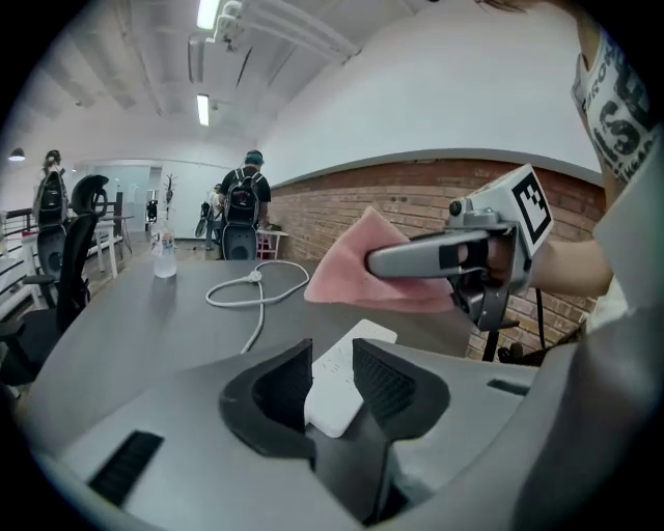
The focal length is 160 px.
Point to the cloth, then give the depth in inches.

(357, 275), 5.5 in

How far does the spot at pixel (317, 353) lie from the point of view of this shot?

10.1 in

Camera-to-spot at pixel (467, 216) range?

5.1 in

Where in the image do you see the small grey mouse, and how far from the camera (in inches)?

I don't see a small grey mouse.

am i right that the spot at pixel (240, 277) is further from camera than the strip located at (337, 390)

Yes

